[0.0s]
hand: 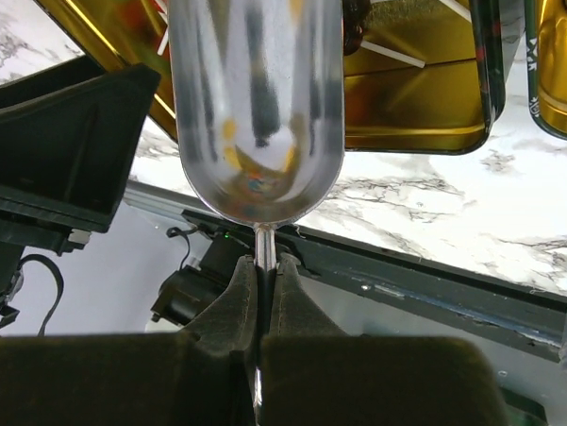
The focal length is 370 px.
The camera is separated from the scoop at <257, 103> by 0.112m.
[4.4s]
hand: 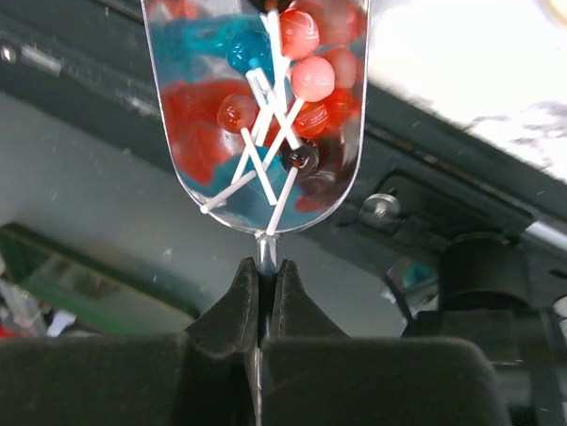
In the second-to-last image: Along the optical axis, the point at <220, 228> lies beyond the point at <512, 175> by 0.328m.
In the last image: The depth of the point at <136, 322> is 0.605m.
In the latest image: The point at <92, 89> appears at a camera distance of 0.312m.
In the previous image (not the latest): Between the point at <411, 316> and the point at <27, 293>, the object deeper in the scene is the point at <27, 293>.
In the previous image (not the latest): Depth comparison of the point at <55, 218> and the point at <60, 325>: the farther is the point at <60, 325>.
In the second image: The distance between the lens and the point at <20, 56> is 0.310m.
